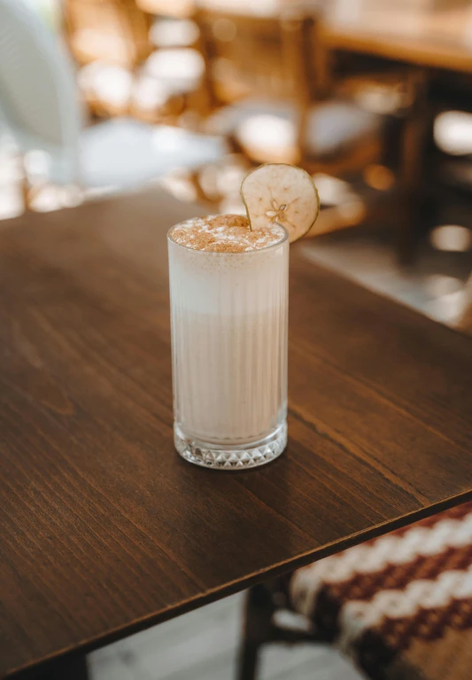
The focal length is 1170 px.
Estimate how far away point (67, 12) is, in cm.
326.0
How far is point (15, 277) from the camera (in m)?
1.742
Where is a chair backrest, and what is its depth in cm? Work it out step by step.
Location: (258, 55)
Edges: (201, 44), (314, 66)
Size in pixels = √((314 − 201)² + (66 − 44)²) = 115 px
Actual size ≈ 27.5 cm
Distance from the camera = focal length × actual size ÷ size in pixels = 1170 × 27.5 ÷ 115 = 279.8 cm
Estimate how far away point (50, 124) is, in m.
2.596
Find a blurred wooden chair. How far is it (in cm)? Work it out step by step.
Location: (282, 93)
Edges: (197, 13), (358, 168)
Size in pixels = √((358 − 197)² + (168 − 13)²) = 223 px
Actual size ≈ 53.9 cm
Distance from the camera = focal length × actual size ÷ size in pixels = 1170 × 53.9 ÷ 223 = 282.8 cm
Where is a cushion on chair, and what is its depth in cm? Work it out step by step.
Location: (281, 127)
Edges: (212, 127), (378, 127)
Size in pixels = 378 − 212 = 166 px
Actual size ≈ 40.8 cm
Distance from the camera = focal length × actual size ÷ size in pixels = 1170 × 40.8 ÷ 166 = 287.6 cm
